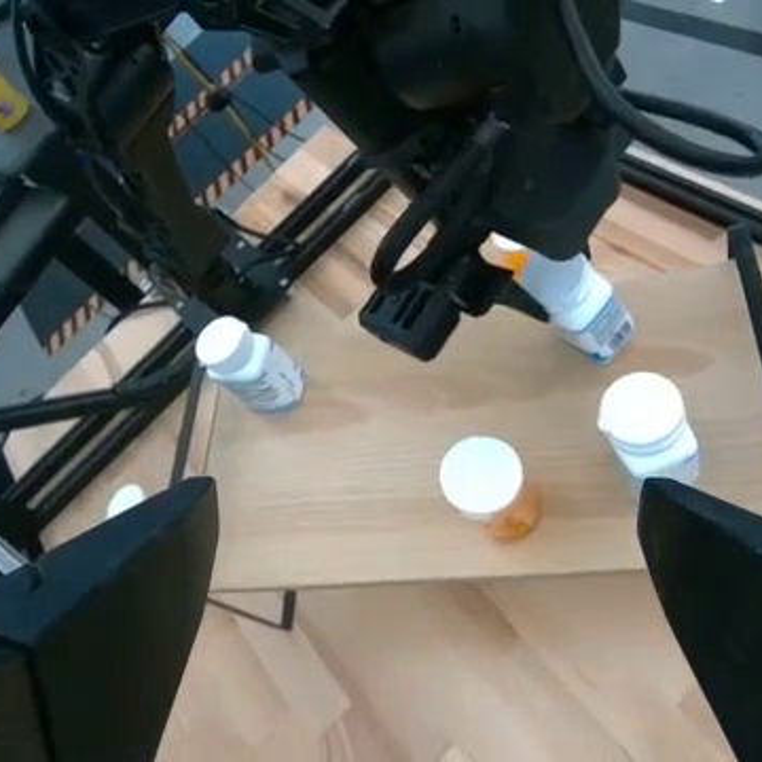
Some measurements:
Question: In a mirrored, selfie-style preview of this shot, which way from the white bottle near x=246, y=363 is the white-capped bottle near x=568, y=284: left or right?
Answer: Left.

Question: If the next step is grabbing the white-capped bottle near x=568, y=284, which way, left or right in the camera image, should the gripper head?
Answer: Right.

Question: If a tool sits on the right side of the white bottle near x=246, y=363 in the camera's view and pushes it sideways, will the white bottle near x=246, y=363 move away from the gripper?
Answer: Yes.

